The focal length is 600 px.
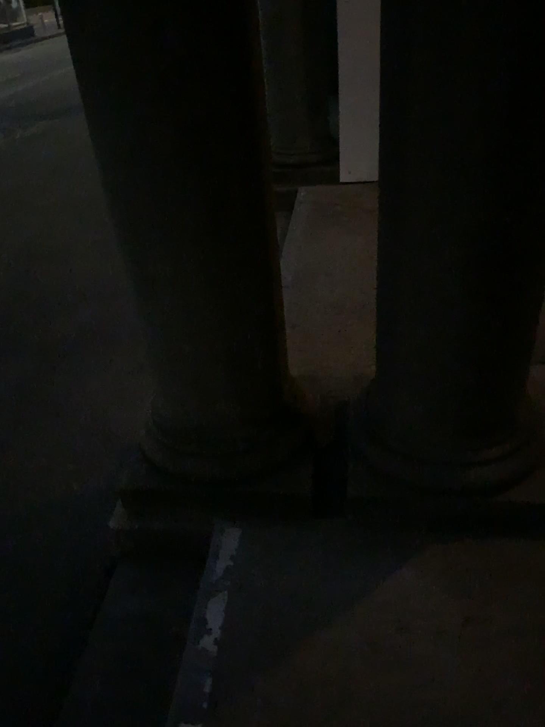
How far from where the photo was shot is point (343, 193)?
3.88 meters

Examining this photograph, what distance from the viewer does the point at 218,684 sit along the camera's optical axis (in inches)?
54.5

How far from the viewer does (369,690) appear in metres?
1.34

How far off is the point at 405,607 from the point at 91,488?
1.23 metres

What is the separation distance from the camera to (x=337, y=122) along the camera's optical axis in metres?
4.08

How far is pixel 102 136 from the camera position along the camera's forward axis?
1331mm

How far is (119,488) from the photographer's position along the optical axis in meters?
1.92

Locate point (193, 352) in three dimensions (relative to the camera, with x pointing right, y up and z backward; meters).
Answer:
(-0.20, 0.01, -1.56)

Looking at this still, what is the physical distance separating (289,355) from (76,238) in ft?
8.68

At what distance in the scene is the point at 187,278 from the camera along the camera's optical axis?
1.45m

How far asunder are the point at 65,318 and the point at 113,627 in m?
2.08

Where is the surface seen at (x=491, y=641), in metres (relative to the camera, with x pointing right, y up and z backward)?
(0.51, -0.66, -1.39)

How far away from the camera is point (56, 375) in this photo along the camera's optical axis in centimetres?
289

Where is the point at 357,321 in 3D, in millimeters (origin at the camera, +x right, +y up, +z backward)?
(373, 150, -2596)

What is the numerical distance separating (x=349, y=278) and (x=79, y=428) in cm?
143

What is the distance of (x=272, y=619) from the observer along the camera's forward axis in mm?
1500
